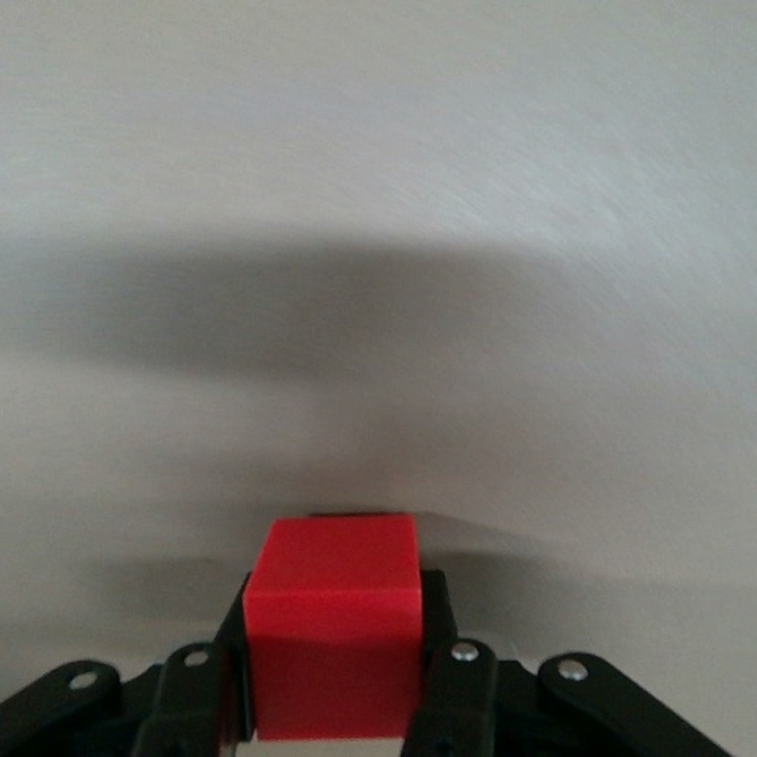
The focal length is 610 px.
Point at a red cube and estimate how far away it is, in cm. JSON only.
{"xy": [335, 603], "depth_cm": 12.0}
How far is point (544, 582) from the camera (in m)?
0.155
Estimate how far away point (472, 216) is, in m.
0.139
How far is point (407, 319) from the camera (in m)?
0.145
